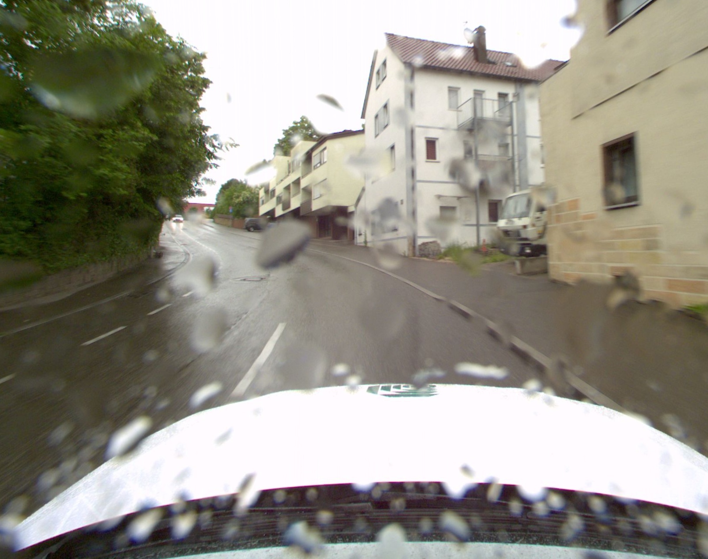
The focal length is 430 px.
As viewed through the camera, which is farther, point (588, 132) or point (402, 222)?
point (402, 222)

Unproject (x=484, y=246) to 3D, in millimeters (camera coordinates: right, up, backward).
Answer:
(5355, 1345, -16958)

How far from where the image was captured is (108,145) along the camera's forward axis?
1030cm

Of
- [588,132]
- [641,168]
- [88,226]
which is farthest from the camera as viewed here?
[88,226]

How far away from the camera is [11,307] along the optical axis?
923 cm

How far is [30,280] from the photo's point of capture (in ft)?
33.4

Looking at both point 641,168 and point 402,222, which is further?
point 402,222

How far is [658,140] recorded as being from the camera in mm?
6090

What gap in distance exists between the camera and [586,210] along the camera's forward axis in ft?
26.3

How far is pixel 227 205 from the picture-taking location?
250 ft

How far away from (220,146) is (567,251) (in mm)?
12398

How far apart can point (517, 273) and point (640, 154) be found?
492cm

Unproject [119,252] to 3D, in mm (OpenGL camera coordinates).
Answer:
(-7836, 1001, -15246)

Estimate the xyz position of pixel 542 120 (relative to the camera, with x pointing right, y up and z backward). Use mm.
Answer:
(4477, 3713, -9312)

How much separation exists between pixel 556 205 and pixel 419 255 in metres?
10.1

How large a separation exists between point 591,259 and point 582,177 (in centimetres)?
166

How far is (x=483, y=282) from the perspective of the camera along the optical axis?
10.6 m

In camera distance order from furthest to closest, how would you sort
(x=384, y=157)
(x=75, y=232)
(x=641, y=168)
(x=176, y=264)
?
1. (x=384, y=157)
2. (x=176, y=264)
3. (x=75, y=232)
4. (x=641, y=168)

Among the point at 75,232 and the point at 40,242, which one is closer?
the point at 40,242

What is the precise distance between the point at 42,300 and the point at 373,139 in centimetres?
1829

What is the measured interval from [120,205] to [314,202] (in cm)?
2498

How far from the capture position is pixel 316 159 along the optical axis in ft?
123

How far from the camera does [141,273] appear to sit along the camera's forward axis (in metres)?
15.2
